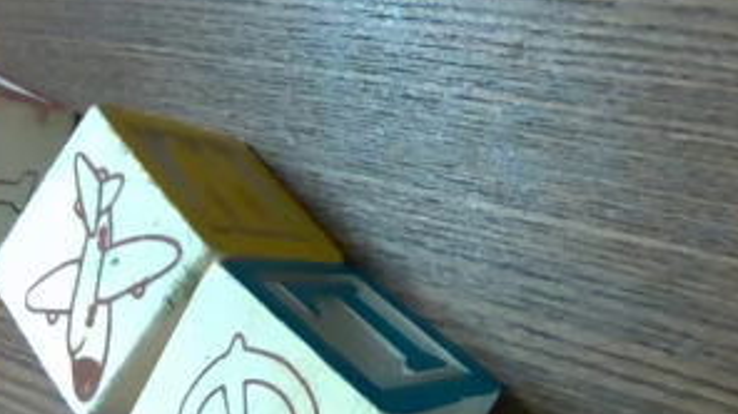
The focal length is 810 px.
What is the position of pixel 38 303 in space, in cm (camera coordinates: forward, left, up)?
(11.0, 4.3, -1.3)

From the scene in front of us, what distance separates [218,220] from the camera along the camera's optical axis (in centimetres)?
10.4

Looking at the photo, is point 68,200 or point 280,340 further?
point 68,200

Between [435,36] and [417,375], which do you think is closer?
[417,375]

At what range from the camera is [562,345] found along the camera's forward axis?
0.102 meters

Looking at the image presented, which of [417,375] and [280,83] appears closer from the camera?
[417,375]

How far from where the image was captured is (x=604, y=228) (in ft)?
0.329

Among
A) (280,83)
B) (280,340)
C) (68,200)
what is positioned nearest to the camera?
(280,340)

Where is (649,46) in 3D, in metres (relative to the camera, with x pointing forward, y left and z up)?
(0.100, -0.035, 0.020)

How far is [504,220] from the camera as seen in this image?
10.8 centimetres

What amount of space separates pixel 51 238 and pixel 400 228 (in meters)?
0.047

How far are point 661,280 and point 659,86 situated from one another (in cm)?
2.4

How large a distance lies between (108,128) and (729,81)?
78 millimetres

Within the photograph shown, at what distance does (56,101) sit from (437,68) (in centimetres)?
8.1

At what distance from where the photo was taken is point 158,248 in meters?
0.100

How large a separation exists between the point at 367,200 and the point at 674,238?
0.044 meters

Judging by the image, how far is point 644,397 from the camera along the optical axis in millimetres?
96

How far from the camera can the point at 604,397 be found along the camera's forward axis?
0.322 ft

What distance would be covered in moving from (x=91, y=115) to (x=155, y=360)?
0.111 feet

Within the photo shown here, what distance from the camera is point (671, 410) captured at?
0.307 ft

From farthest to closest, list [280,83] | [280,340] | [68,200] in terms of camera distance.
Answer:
1. [280,83]
2. [68,200]
3. [280,340]

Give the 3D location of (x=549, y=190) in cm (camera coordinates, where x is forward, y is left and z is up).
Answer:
(10.5, -2.4, 0.2)

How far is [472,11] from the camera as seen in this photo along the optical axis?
11.3cm
